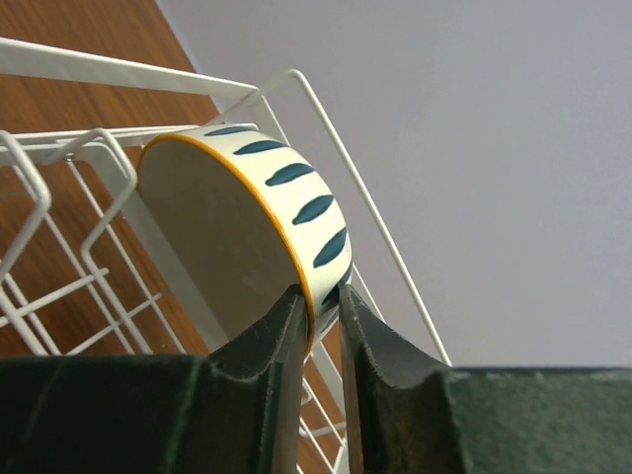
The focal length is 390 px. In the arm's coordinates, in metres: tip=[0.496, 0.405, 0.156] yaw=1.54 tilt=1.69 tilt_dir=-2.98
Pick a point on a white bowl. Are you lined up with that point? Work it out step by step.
White bowl: at (247, 214)
Going straight down, the gripper lands at: (97, 395)
Offset right in the picture ≈ -0.035 m, after correcting for the viewing angle (in raw pixels, the point is right of the landing spot)
Offset up in the picture ≈ 0.016 m
Picture right, in the arm's axes = (cos(yaw), sin(yaw)) = (cos(1.54), sin(1.54)) = (0.031, 1.000)
Picture up, in the arm's axes = (-sin(yaw), cos(yaw)) = (-1.000, 0.031)
Move = offset right × picture right + offset up × picture up = -0.035 × (0.031, 1.000) + 0.016 × (-1.000, 0.031) = (-0.017, -0.035) m
New position = tip + move = (0.496, 0.405) + (-0.017, -0.035) = (0.479, 0.370) m
Length of the move = √((-0.017)² + (-0.035)²) = 0.039 m
Lined up (within 0.02 m)? 0.039 ≥ 0.02, so no
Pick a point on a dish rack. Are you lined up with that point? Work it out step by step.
Dish rack: at (97, 147)
Going straight down, the gripper lands at: (97, 395)
Offset right in the picture ≈ -0.083 m
Offset up in the picture ≈ 0.037 m
Picture right, in the arm's axes = (cos(yaw), sin(yaw)) = (cos(1.54), sin(1.54)) = (0.031, 1.000)
Picture up, in the arm's axes = (-sin(yaw), cos(yaw)) = (-1.000, 0.031)
Move = offset right × picture right + offset up × picture up = -0.083 × (0.031, 1.000) + 0.037 × (-1.000, 0.031) = (-0.040, -0.082) m
New position = tip + move = (0.496, 0.405) + (-0.040, -0.082) = (0.456, 0.323) m
Length of the move = √((-0.040)² + (-0.082)²) = 0.091 m
Lined up (within 0.02 m)? 0.091 ≥ 0.02, so no
